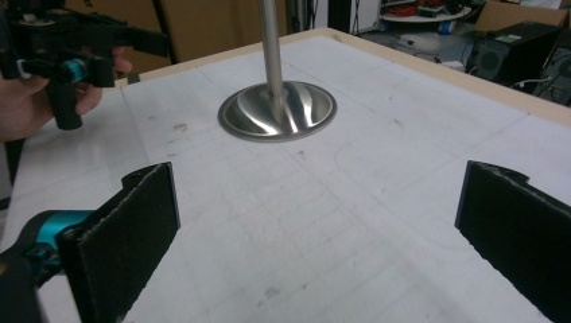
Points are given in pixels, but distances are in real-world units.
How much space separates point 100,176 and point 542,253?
329 millimetres

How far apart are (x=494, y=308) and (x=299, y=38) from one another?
0.609 m

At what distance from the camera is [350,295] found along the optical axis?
0.182 meters

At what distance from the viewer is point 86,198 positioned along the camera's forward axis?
0.266 m

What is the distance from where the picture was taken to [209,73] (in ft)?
1.564

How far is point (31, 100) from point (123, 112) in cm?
9.9

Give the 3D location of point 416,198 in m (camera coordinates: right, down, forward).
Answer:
(0.108, 0.031, 0.240)

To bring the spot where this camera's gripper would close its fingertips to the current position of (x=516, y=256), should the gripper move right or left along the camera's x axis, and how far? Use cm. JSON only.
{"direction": "right", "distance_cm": 4.7}

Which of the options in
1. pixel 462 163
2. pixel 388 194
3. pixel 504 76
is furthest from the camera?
pixel 504 76

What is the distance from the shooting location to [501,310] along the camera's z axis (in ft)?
0.557

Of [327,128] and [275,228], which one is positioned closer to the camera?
[275,228]

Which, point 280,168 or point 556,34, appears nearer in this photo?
point 280,168

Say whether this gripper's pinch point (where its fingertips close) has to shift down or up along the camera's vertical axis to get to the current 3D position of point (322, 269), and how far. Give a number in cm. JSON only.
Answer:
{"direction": "down", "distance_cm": 6.7}

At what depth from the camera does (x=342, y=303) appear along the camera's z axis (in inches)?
7.03

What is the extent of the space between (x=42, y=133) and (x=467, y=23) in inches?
129.29

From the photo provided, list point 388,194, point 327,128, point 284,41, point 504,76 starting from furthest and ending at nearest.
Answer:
point 504,76 > point 284,41 > point 327,128 > point 388,194

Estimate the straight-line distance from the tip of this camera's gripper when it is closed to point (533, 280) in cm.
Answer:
7.0

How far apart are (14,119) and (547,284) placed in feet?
1.355

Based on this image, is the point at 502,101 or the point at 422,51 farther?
the point at 422,51

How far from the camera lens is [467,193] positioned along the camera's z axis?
0.272 feet

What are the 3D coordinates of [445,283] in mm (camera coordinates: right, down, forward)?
(101, 77, 184)

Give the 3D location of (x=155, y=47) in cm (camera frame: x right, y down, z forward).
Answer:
(-13.9, -12.2, 31.3)

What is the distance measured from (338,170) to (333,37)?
47.1cm

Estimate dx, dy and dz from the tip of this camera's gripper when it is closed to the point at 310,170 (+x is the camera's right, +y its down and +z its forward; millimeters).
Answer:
(15, 2, 164)

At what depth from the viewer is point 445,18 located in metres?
2.504

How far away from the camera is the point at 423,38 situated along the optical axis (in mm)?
2460

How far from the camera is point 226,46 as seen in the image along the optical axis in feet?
6.034
